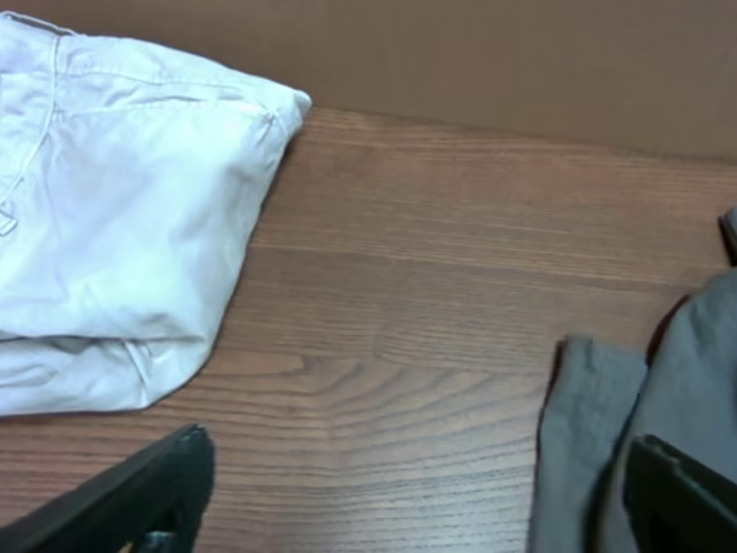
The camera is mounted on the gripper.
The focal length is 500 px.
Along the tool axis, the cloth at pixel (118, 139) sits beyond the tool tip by 26.0 centimetres.
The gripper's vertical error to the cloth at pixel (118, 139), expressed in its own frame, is 1.1 centimetres up.
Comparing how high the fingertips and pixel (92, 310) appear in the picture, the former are lower.
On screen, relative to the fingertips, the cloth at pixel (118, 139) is higher.
